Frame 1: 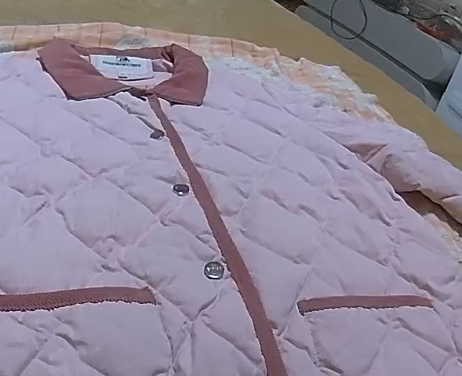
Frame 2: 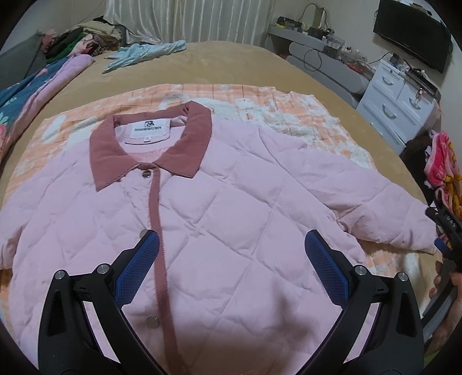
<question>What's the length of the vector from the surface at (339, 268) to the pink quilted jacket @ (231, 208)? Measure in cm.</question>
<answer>16.0 centimetres</answer>
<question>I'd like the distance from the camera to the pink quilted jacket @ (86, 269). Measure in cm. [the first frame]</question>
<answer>26.5 centimetres</answer>
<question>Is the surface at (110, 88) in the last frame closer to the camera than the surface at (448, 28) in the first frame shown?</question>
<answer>yep</answer>
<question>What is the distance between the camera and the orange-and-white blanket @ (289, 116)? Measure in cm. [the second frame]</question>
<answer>40.6 centimetres</answer>
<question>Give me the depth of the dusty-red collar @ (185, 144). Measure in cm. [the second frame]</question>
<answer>26.6 centimetres</answer>
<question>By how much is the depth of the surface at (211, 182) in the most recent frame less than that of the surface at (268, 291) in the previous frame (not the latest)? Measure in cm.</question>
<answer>6.4 centimetres</answer>
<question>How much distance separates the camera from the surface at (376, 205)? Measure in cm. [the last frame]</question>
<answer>20.5 centimetres</answer>
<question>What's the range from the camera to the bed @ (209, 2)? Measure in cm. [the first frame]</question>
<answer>126.2 centimetres</answer>
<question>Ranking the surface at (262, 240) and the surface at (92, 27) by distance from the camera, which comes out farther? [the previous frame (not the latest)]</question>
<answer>the surface at (92, 27)</answer>
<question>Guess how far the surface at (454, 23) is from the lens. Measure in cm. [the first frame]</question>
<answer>166.0 centimetres</answer>
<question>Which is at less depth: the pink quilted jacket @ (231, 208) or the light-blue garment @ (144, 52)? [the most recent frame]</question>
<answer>the pink quilted jacket</answer>
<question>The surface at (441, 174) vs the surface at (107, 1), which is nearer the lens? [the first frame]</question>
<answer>the surface at (441, 174)</answer>
